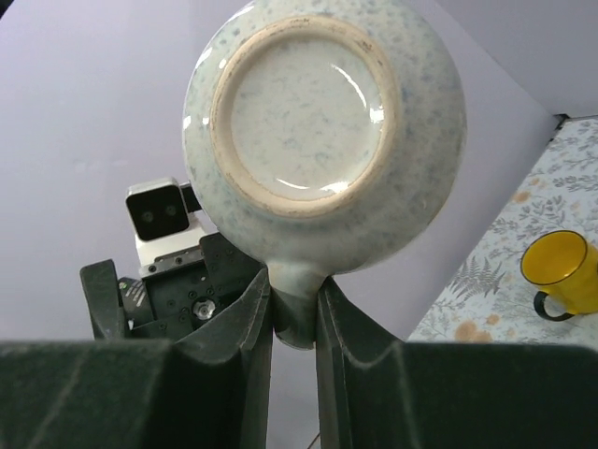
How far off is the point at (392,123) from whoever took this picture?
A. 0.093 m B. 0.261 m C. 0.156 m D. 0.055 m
A
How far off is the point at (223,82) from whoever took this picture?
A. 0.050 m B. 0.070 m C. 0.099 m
C
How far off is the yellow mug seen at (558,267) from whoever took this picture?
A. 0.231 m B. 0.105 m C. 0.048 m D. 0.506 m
D
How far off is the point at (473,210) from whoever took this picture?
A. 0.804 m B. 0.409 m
A
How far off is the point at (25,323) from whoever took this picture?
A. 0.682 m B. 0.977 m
A
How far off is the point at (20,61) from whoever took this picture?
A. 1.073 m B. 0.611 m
B
